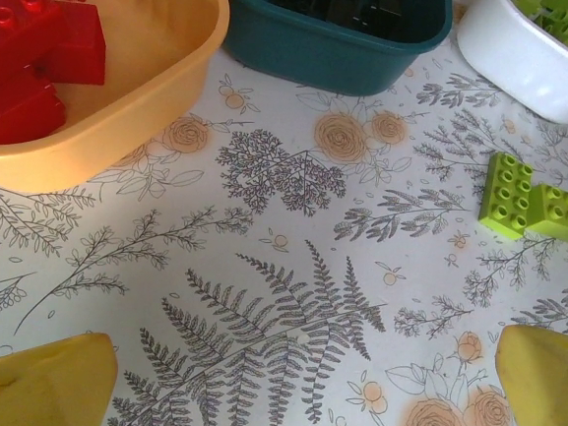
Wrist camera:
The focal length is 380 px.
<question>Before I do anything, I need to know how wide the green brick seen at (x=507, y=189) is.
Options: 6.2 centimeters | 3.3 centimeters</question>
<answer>3.3 centimeters</answer>
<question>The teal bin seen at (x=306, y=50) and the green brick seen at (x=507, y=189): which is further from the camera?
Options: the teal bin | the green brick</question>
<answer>the green brick</answer>
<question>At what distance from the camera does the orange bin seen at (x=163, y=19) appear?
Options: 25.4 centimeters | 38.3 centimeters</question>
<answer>25.4 centimeters</answer>
